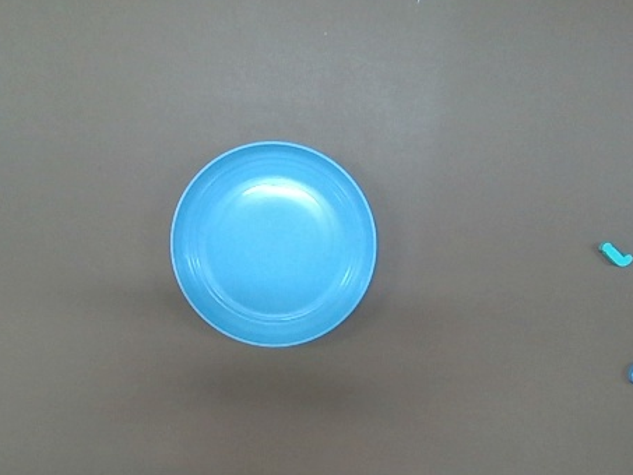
> How much distance separates the camera from the blue plate?
a) 53cm
b) 108cm
a) 53cm
> I'm about to grab the blue plate. How wide is it?
a) 19cm
b) 169cm
c) 82cm
d) 40cm
a) 19cm
